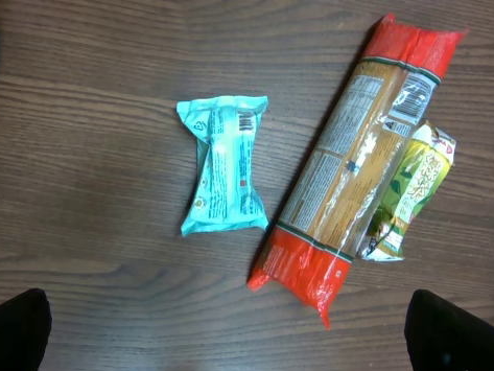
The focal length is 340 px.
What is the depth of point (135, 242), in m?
0.327
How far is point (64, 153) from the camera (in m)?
0.318
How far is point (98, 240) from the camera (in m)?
0.323
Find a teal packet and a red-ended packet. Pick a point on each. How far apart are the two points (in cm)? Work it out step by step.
Teal packet: pixel (222, 118), depth ~ 30.2 cm
Red-ended packet: pixel (318, 233), depth ~ 29.9 cm
Offset across the image ~ 13.2 cm
Depth offset = 30.2 - 29.9 = 0.3 cm
Distance = sqrt(offset across the image**2 + depth offset**2) = sqrt(13.2**2 + 0.3**2) = 13.2 cm
